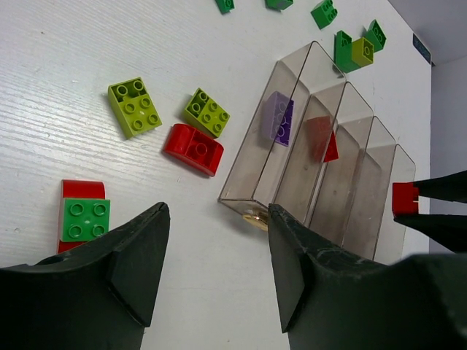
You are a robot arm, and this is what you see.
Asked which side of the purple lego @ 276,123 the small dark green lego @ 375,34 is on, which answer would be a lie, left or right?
left
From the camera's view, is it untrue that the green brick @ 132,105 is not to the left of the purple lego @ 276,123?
yes
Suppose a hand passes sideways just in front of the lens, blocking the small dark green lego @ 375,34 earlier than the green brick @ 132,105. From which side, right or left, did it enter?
right
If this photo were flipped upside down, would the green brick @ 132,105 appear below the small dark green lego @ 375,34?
no
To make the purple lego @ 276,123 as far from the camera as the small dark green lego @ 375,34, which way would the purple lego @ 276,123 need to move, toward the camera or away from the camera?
away from the camera
